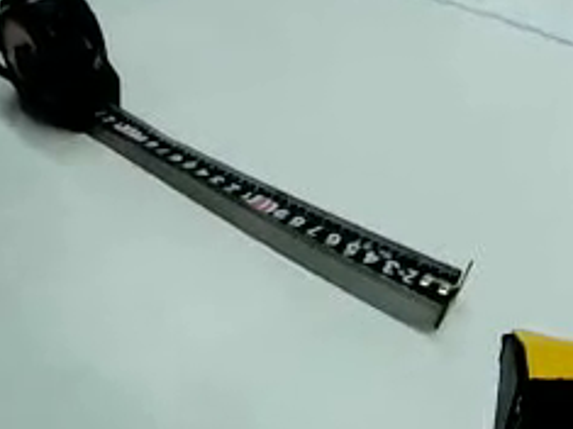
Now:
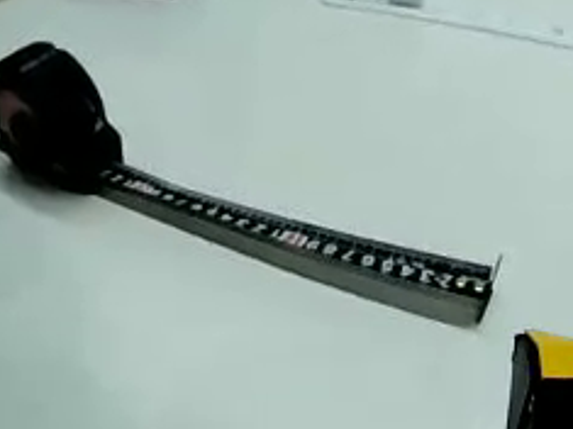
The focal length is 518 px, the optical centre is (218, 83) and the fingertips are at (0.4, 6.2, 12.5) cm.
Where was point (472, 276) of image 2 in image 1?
[439, 277]
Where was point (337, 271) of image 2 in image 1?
[302, 247]
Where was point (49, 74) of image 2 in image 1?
[55, 9]
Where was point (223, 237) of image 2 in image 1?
[197, 193]
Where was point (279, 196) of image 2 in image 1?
[263, 163]
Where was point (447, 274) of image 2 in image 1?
[412, 269]
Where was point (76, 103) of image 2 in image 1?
[76, 40]
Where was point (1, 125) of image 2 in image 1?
[7, 54]
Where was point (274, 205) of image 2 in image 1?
[251, 168]
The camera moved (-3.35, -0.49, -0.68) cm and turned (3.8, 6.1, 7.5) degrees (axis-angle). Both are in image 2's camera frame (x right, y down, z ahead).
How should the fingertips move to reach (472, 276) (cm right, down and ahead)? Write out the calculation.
Match in image 1: (439, 277)
Lens distortion: too large to triangulate
Estimated depth ~ 20.6 cm
Right of the camera ~ 11.7 cm
Down from the camera ~ 8.9 cm
From the fingertips = (right, down, depth) - fingertips = (11.7, 8.9, 20.6) - (0.4, 6.2, 12.5) = (11.3, 2.7, 8.1) cm
Would the fingertips close on that exact spot? no
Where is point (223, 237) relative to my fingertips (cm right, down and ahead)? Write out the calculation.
Match in image 1: (197, 193)
Lens distortion: small
Corrected for the turn = (197, 193) rotated by (-3.8, -6.1, -7.5) degrees = (158, 236)
Shift in x = 158 - 223 = -65 px
Pixels from centre = 158 - 218 = -60 px
Depth = (focal length * move right - pixels from centre * move ahead) / shift = (518 * (-3.35) - (-60) * (-0.68)) / (-65) = (-1735.3 - 40.8) / (-65) = -1776.1 / (-65) = 27.3 cm
Right of the camera ~ 0.3 cm
Down from the camera ~ 8.4 cm
From the fingertips = (right, down, depth) - fingertips = (0.3, 8.4, 27.3) - (0.4, 6.2, 12.5) = (-0.1, 2.2, 14.8) cm
Would the fingertips close on that exact spot? no
